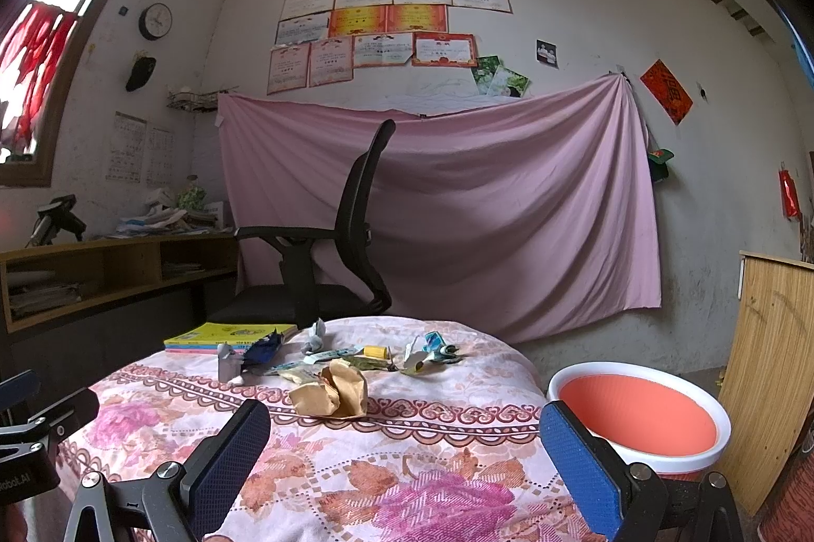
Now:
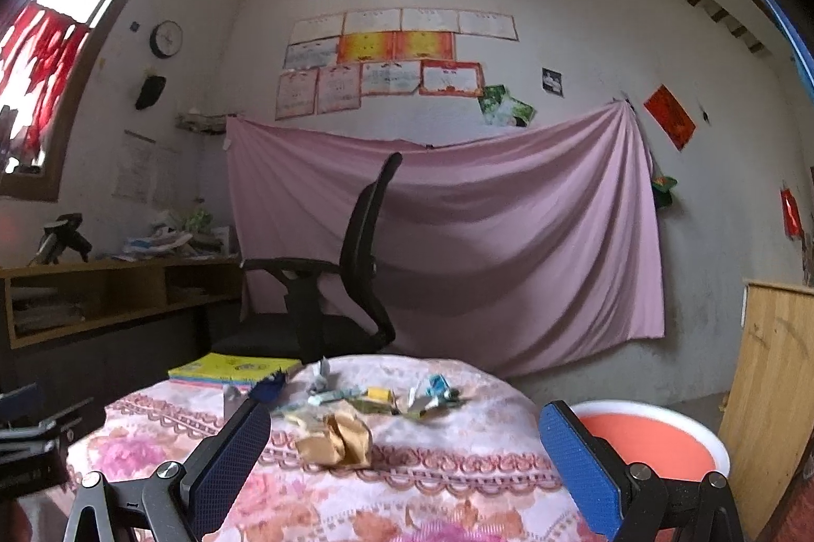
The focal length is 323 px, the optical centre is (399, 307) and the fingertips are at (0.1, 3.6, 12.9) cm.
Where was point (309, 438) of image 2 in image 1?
[303, 388]
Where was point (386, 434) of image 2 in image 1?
[382, 388]
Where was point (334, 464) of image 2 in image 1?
[329, 416]
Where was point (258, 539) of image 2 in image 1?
[250, 492]
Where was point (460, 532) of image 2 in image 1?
[460, 481]
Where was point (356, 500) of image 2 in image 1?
[352, 451]
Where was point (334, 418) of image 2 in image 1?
[329, 369]
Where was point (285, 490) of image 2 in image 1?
[278, 444]
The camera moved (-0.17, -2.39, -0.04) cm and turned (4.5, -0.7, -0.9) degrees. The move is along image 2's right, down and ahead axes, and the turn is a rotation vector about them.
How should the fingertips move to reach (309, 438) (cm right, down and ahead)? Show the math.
Match in image 1: (303, 388)
Lens distortion: too large to triangulate
Depth ≈ 23.9 cm
Right of the camera ≈ -7.4 cm
Down from the camera ≈ 10.6 cm
Offset = (right, down, depth) - fingertips = (-7.4, 10.6, 23.9) - (0.1, 3.6, 12.9) = (-7.5, 7.0, 11.0) cm
Between the fingers? no
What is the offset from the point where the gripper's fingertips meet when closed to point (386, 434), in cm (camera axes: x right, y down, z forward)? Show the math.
Match in image 1: (382, 388)
Lens distortion: too large to triangulate
Depth ≈ 30.9 cm
Right of the camera ≈ -1.3 cm
Down from the camera ≈ 12.9 cm
Offset = (right, down, depth) - fingertips = (-1.3, 12.9, 30.9) - (0.1, 3.6, 12.9) = (-1.4, 9.3, 18.0) cm
Between the fingers? no
